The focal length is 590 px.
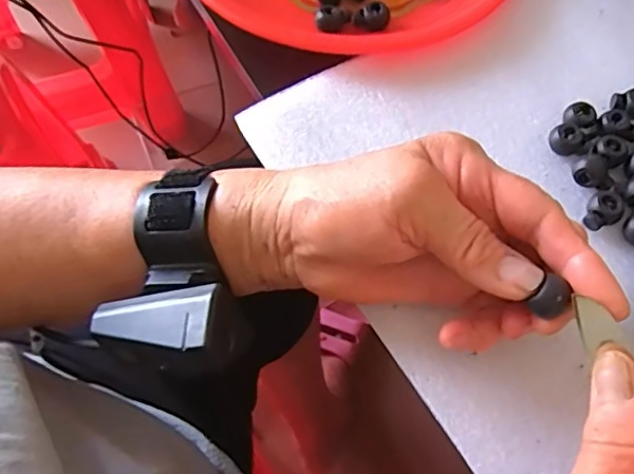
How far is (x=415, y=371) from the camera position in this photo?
27.2 centimetres

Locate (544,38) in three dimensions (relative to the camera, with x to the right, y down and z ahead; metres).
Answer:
(0.142, -0.124, 0.360)

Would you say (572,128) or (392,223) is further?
(572,128)

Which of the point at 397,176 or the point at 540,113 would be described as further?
the point at 540,113

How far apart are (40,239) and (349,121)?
167mm

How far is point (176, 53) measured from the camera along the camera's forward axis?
140.9 cm

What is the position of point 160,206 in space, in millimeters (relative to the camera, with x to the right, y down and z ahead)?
(-70, -14, 275)

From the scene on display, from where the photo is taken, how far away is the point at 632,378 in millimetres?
200

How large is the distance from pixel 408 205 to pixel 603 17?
0.239 m

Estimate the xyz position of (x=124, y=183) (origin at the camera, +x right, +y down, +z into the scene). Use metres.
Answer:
(-0.092, -0.026, 0.294)

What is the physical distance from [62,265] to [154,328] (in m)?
0.066

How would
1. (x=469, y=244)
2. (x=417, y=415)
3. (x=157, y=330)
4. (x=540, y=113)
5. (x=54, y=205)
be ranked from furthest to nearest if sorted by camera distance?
(x=417, y=415) > (x=540, y=113) > (x=54, y=205) > (x=157, y=330) > (x=469, y=244)

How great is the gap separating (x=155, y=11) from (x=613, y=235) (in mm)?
1334

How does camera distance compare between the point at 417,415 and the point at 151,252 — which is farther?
the point at 417,415

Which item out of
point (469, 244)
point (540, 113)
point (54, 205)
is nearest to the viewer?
point (469, 244)

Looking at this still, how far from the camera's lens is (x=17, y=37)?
4.397 ft

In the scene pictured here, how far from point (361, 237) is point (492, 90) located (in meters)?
0.163

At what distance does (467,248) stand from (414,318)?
2.54 inches

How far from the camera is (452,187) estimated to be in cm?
24.1

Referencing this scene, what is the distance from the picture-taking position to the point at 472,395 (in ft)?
0.867

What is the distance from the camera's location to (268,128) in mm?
336

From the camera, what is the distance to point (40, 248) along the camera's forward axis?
291 millimetres

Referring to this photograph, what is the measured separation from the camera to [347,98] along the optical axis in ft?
1.112
